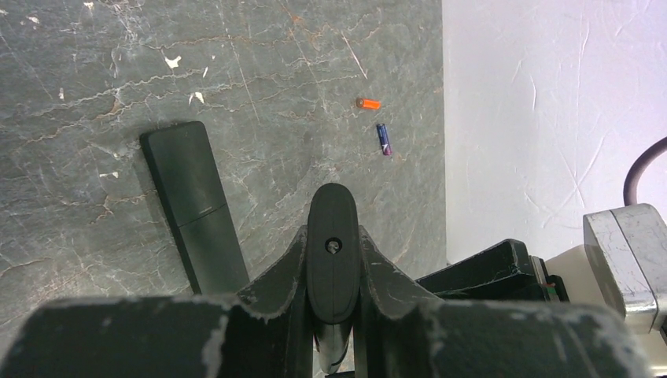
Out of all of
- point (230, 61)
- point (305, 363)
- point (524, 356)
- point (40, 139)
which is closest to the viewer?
point (524, 356)

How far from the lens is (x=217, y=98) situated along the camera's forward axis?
0.760 feet

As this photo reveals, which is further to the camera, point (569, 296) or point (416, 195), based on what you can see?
point (416, 195)

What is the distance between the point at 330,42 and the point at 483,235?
0.565 m

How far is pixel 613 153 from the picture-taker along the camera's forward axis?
0.599 meters

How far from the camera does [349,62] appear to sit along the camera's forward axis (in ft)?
1.233

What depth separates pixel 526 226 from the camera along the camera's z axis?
0.690 metres

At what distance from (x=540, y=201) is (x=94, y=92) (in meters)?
0.727

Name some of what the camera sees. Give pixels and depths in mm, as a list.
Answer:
- wall (550,95): 632 mm
- counter (118,63): 178 mm
- batteries (367,103): 398 mm

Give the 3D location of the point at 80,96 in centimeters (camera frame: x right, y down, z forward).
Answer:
(-12.6, -4.6, 16.4)

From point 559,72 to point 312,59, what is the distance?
1.753 ft

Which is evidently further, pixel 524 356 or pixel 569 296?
pixel 569 296

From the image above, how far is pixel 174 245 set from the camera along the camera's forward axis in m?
0.208

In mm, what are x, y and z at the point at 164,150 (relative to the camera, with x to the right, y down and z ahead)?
(-98, -23, 190)

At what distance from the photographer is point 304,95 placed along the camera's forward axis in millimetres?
311

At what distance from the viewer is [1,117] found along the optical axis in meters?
0.141

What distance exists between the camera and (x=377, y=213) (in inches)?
17.61

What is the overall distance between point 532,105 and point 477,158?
0.140m
